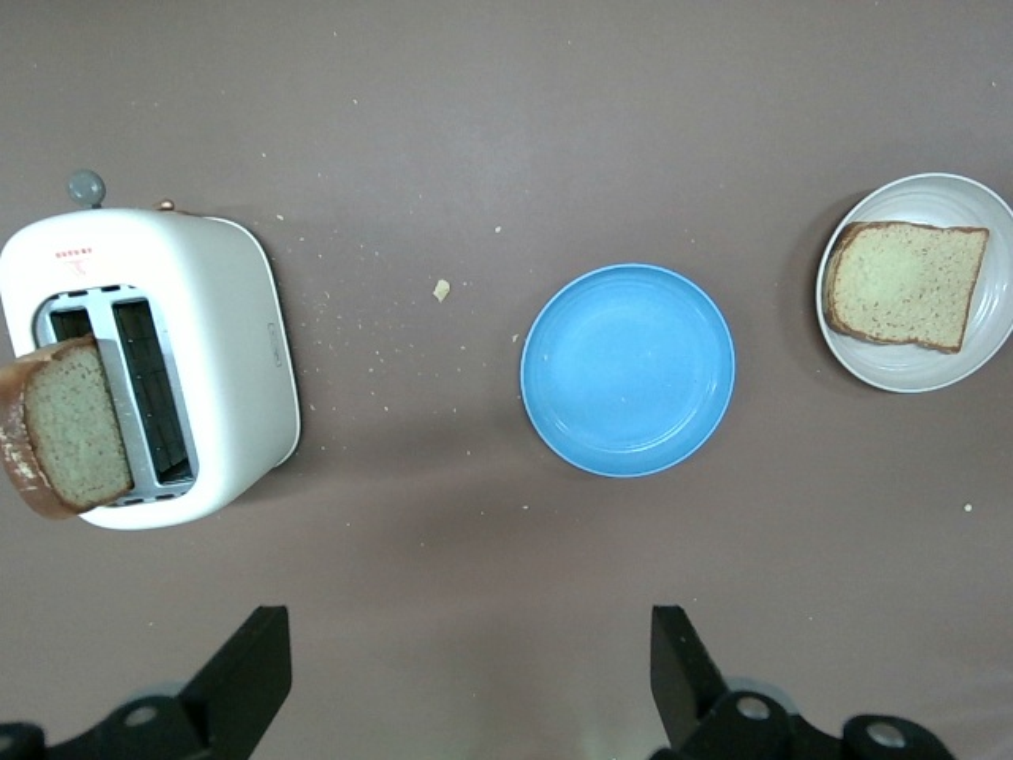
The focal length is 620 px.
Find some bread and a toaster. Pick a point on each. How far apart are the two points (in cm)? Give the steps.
Bread: pixel (65, 458), depth: about 37.1 cm
Toaster: pixel (174, 293), depth: about 40.4 cm
Difference across the image: about 11.6 cm
Depth difference = 40.4 - 37.1 = 3.3 cm
Straight-line distance = sqrt(difference across the image^2 + depth difference^2) = sqrt(11.6^2 + 3.3^2) = 12.1 cm
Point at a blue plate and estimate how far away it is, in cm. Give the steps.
Pixel: (627, 363)
Opposite edges: (521, 370), (733, 370)
Size in pixels = 733 - 521 = 212 px
Actual size: about 19.8 cm
Distance = focal length * actual size / size in pixels = 620 * 19.8 / 212 = 57.9 cm
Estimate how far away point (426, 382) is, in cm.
58.1
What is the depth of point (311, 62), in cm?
52.5
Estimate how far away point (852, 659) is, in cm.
65.1
